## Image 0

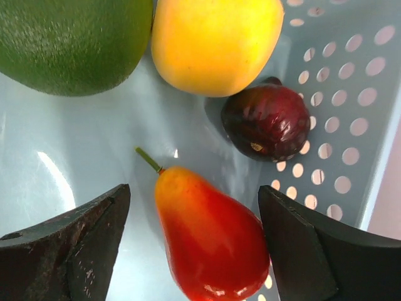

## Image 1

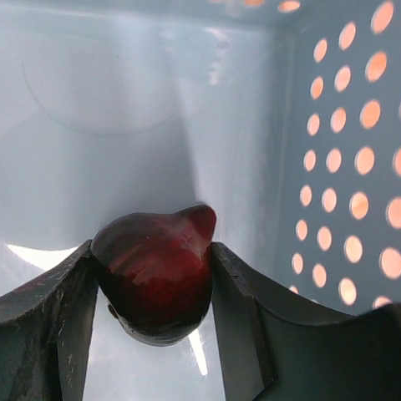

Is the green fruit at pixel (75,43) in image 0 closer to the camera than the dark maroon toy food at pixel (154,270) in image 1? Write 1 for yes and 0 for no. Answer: 1
